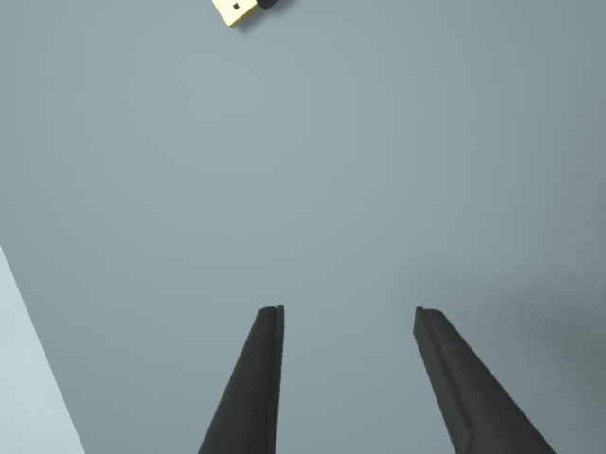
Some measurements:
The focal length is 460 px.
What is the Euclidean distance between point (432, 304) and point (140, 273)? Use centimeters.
11.2 centimeters

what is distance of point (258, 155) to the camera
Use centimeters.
16.2 centimeters

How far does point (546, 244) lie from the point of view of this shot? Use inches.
5.9 inches

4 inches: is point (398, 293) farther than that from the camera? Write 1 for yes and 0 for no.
1

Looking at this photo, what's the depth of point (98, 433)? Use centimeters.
20.6 centimeters

